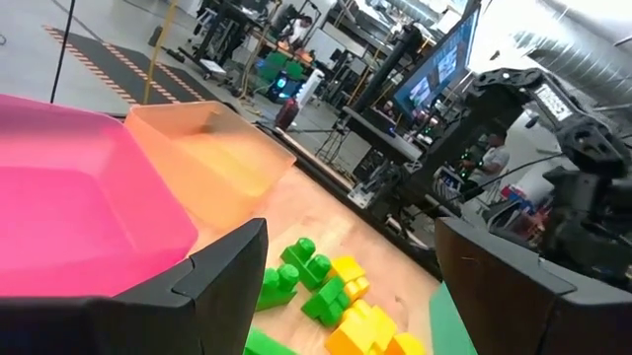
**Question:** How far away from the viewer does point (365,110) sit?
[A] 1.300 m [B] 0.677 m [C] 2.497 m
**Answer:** A

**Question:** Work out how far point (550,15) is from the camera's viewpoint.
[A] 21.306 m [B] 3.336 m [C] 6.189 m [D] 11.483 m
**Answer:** B

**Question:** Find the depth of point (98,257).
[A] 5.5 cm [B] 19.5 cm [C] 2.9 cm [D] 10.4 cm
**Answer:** B

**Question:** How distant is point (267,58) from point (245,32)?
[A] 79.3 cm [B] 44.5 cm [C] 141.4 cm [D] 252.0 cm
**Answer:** B

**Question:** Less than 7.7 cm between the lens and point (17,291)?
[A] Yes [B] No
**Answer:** B

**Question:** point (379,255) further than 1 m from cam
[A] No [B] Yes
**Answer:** A

